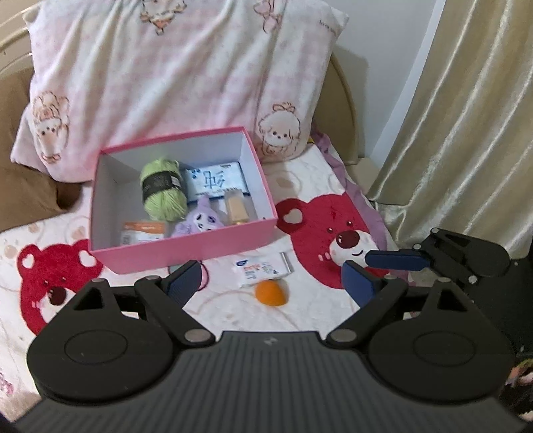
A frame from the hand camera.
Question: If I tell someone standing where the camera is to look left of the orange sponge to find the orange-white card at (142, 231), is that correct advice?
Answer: yes

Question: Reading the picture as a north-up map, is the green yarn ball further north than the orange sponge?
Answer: yes

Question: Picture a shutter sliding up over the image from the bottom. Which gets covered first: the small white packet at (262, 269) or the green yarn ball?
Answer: the small white packet

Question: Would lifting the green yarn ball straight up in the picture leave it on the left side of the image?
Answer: yes

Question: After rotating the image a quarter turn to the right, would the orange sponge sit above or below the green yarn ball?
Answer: below

